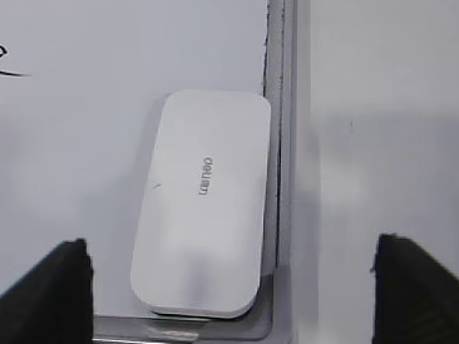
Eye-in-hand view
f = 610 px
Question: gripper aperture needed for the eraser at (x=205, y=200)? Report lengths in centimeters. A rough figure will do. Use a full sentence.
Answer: The physical width of the eraser at (x=205, y=200) comes out to 6 cm.

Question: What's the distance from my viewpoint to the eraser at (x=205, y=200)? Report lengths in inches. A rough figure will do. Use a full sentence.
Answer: In camera coordinates, the eraser at (x=205, y=200) has a depth of 12 in.

